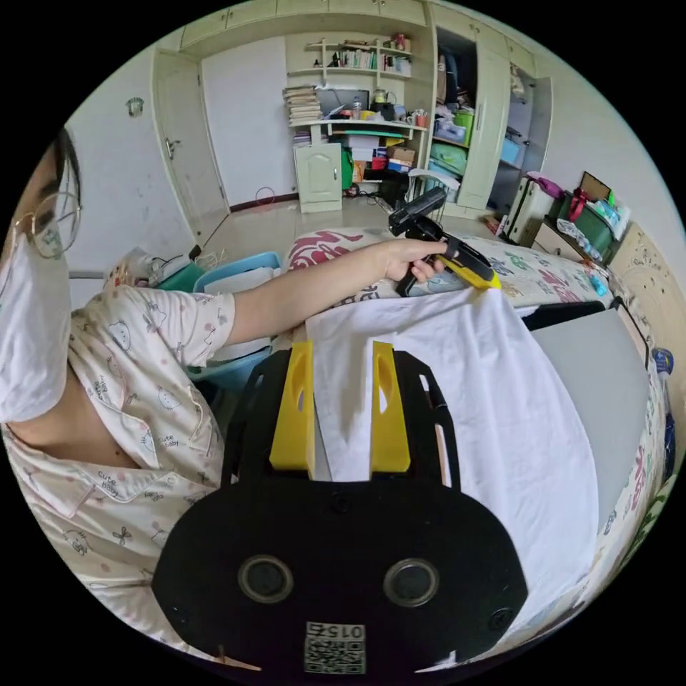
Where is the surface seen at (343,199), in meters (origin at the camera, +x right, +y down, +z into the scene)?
(-0.008, -2.158, 2.457)

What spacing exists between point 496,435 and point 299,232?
2.236 m

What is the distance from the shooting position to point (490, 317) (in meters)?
0.319

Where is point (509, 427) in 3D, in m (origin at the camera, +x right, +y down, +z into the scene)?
(0.242, 0.115, 0.222)

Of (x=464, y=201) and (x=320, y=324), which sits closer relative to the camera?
(x=320, y=324)

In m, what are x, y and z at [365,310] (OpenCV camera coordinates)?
(0.038, -0.067, 0.350)

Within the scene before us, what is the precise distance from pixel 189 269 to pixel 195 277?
0.074 metres

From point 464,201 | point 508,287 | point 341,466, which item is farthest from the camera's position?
point 464,201

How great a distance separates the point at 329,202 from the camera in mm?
2106

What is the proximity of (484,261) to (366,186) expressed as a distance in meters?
3.016

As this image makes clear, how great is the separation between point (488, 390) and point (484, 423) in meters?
0.054

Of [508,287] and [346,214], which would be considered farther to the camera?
[346,214]

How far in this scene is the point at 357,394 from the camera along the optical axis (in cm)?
26.0

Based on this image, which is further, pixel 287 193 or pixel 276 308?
pixel 287 193

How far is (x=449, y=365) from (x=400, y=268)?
0.614ft

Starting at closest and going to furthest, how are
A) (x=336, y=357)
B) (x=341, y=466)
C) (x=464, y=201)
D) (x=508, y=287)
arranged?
(x=341, y=466)
(x=336, y=357)
(x=508, y=287)
(x=464, y=201)

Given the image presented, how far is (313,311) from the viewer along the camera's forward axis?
0.332 meters

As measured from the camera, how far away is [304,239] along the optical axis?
0.513 metres

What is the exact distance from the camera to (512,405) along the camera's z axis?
0.238 meters

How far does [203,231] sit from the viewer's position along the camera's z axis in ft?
6.076

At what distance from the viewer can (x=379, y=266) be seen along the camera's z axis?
1.048ft

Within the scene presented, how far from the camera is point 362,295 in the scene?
375 mm

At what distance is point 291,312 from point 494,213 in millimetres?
3537
